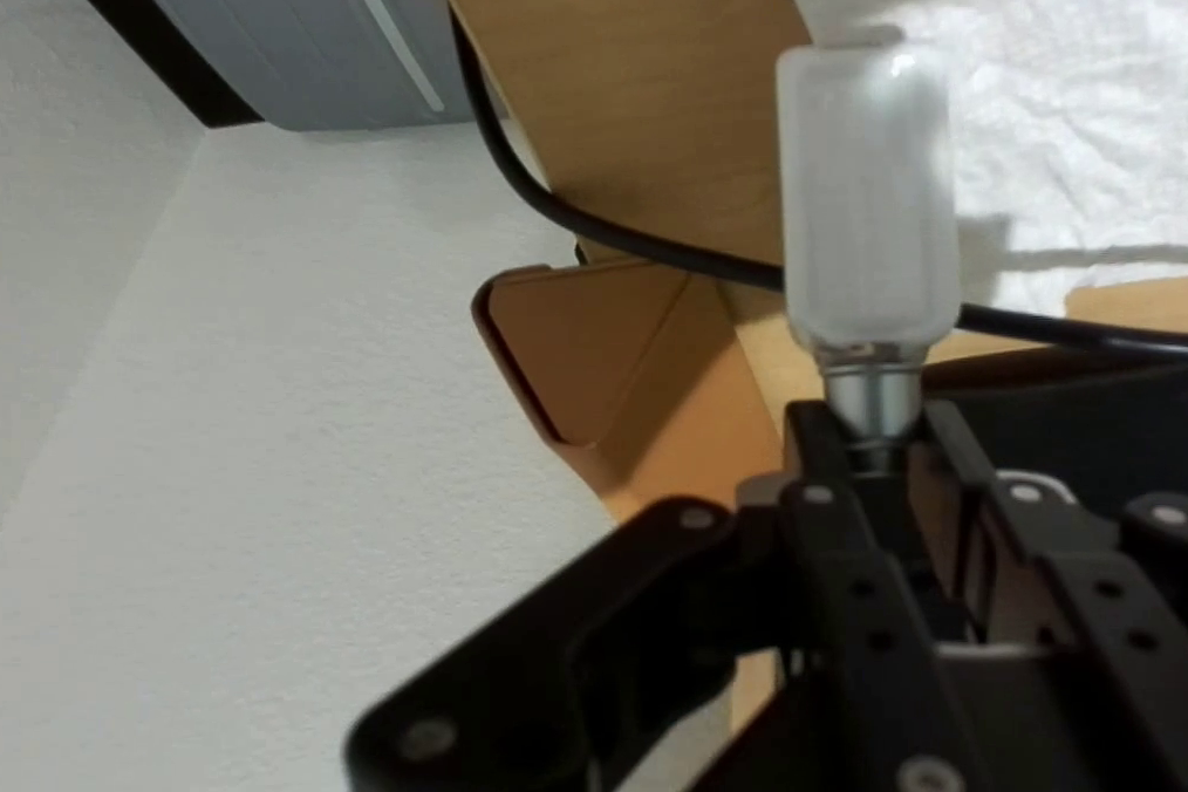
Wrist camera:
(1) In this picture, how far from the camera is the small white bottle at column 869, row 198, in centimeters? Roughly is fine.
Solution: 15cm
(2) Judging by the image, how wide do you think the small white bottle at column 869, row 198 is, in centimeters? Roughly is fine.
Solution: 3cm
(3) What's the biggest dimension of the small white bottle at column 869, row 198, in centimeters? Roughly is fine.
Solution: 7cm
